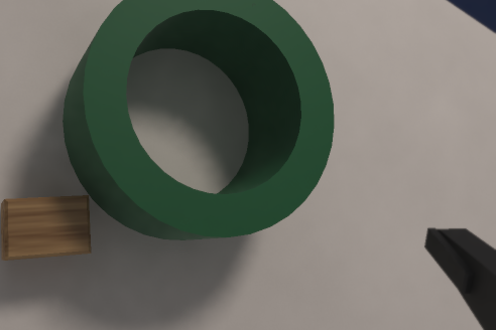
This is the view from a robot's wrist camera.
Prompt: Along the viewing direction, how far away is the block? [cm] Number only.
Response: 21.3

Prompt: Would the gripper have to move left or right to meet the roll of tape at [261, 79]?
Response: right

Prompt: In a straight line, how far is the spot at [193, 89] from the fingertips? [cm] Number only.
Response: 15.2

